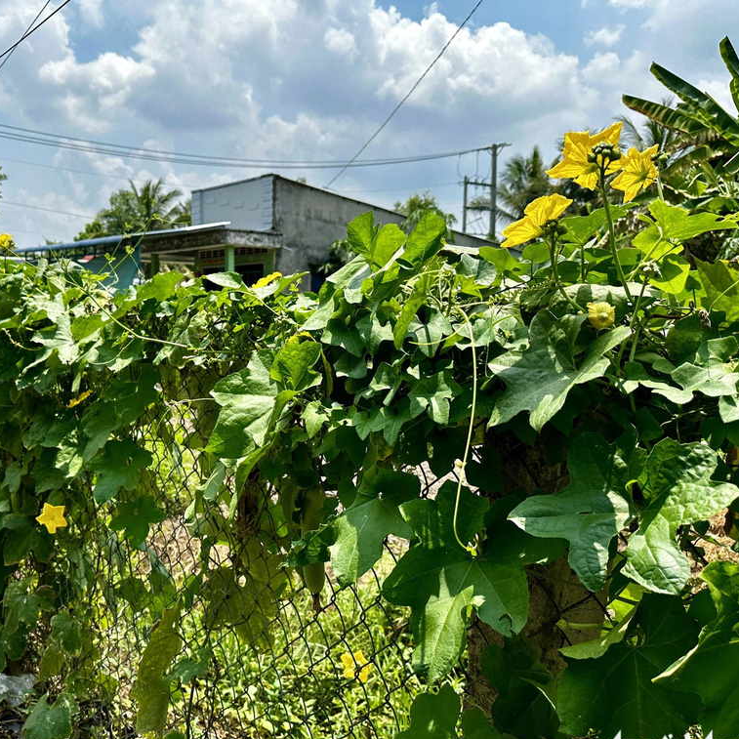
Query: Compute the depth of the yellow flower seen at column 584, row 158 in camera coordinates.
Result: 31.6 in
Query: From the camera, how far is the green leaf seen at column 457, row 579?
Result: 31.6 in
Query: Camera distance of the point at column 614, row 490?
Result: 31.4 in
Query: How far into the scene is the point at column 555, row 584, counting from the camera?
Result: 32.7 in
